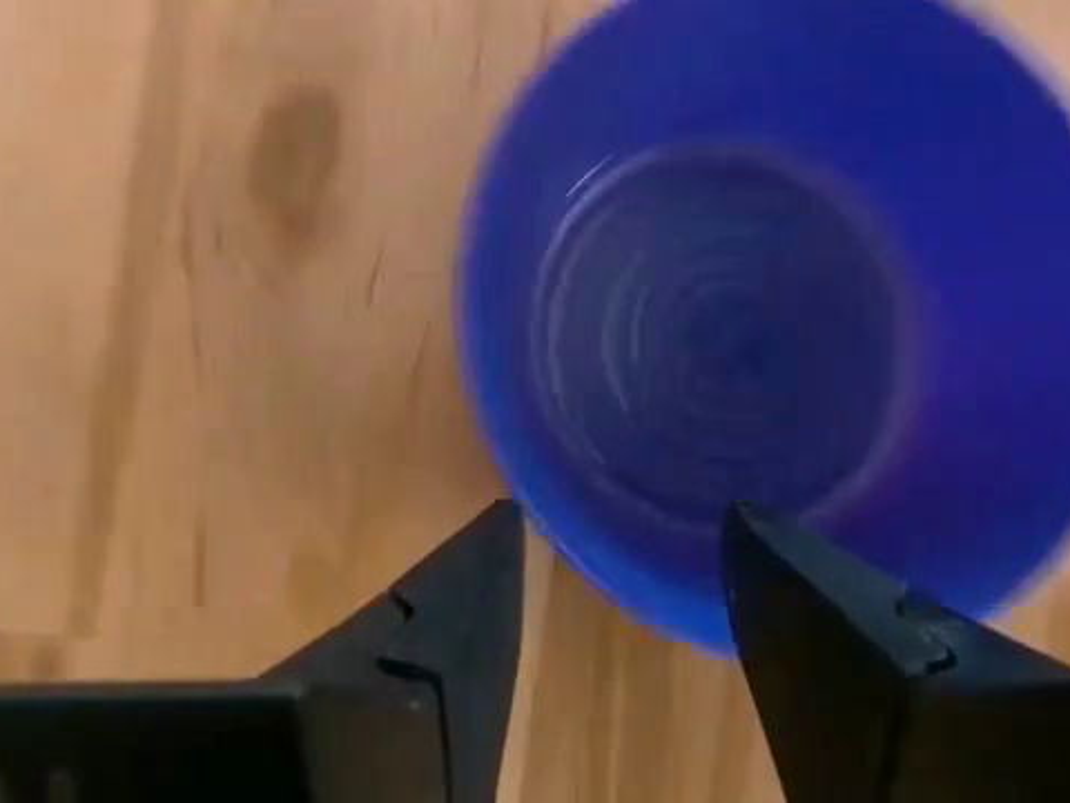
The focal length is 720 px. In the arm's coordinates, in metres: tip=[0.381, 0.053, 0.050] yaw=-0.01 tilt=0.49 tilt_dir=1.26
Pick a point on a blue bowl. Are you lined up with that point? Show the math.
Blue bowl: pixel (799, 322)
Where the gripper would land: (582, 513)
Offset right in the picture ≈ 0.050 m
Offset up in the picture ≈ 0.042 m
Picture right, in the arm's axes = (cos(yaw), sin(yaw)) = (cos(-0.01), sin(-0.01)) = (1.000, -0.010)
Picture up, in the arm's axes = (-sin(yaw), cos(yaw)) = (0.010, 1.000)
Move = offset right × picture right + offset up × picture up = 0.050 × (1.000, -0.010) + 0.042 × (0.010, 1.000) = (0.050, 0.042) m
New position = tip + move = (0.381, 0.053) + (0.050, 0.042) = (0.431, 0.095) m
Distance to move = √(0.050² + 0.042²) = 0.065 m
Lined up (within 0.02 m)? 0.065 ≥ 0.02, so no
